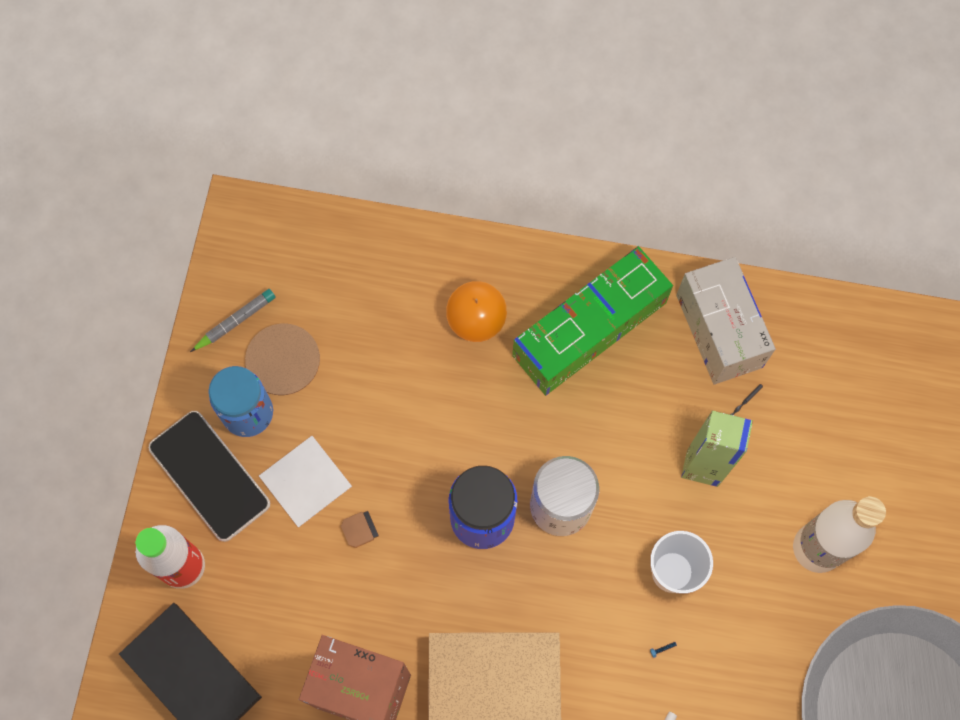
Q: Is it the bottle at (838,534) or the point at (627,238) that's closer to the camera?
A: The bottle at (838,534)
Q: Depth of the box at (188,670) from the viewer? In metres, please.
A: 1.59 m
Q: what is distance between the box at (188,670) and the point at (625,232)
In metres, please.
A: 1.29 m
Q: Please tell me the depth of the jar at (240,401) as seen from the camera. In metres, please.
A: 1.60 m
